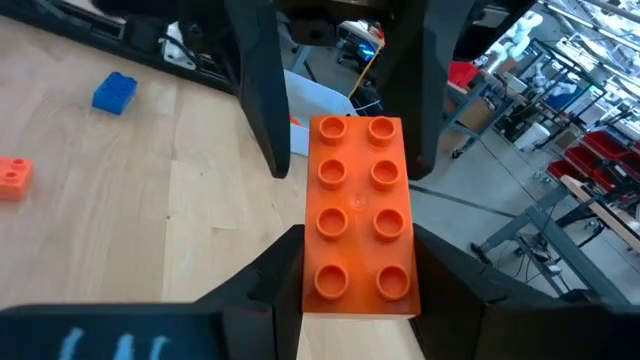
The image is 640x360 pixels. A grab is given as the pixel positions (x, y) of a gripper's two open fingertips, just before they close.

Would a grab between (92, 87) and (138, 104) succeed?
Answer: Yes

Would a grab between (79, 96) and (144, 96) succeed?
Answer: Yes

